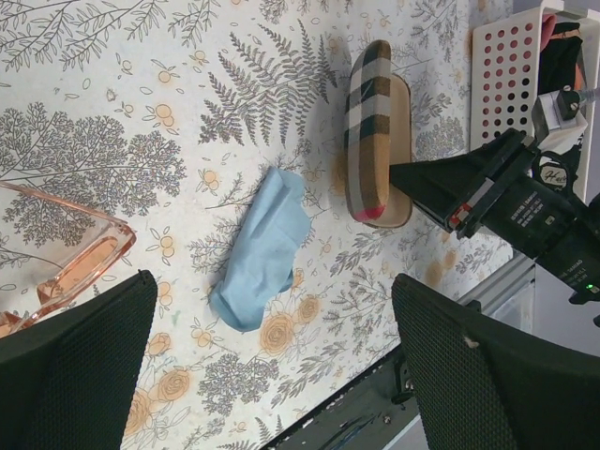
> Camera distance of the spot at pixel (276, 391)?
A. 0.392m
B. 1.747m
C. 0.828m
A. 0.392m
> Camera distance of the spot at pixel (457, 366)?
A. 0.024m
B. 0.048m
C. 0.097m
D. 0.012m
C. 0.097m
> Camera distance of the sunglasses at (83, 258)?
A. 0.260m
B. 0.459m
A. 0.260m
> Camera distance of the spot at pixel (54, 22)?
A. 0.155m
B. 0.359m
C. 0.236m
C. 0.236m
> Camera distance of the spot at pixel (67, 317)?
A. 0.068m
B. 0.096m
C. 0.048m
B. 0.096m
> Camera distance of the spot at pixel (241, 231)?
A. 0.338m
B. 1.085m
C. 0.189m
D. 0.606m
A. 0.338m
